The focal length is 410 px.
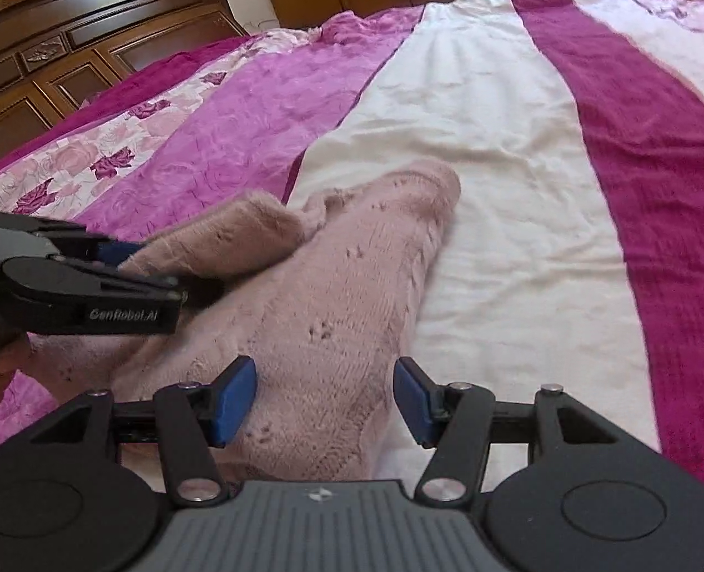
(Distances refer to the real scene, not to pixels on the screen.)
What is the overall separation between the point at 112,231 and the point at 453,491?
0.520 m

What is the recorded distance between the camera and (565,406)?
0.083 metres

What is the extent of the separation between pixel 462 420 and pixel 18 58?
1363 millimetres

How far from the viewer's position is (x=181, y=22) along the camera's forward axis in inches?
50.41

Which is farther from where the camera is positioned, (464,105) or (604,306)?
(464,105)

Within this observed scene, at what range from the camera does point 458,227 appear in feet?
0.954

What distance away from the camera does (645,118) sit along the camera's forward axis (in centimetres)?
31.7

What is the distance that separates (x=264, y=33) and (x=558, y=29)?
39.39 inches

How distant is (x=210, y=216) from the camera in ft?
0.761

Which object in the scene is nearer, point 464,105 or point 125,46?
point 464,105

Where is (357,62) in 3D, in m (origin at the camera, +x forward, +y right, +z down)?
(0.740, 0.018, -0.442)

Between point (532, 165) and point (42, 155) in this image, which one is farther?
point (42, 155)

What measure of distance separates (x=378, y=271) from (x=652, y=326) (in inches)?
6.20

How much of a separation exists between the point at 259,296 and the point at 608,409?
0.180 meters

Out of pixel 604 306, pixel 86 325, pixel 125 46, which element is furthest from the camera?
pixel 125 46

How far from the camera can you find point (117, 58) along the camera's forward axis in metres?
1.020

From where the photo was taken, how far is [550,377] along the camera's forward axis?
175mm

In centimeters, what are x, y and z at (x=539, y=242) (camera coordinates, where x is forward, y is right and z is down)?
(25.3, 12.4, -2.7)

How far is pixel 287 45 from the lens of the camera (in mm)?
1081

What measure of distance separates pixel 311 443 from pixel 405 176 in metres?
0.195

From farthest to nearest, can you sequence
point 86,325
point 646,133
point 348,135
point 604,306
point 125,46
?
point 125,46 > point 348,135 > point 646,133 > point 604,306 > point 86,325

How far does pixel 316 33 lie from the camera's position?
1.201 meters

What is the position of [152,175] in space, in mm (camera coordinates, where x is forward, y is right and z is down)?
(501, -269, -149)
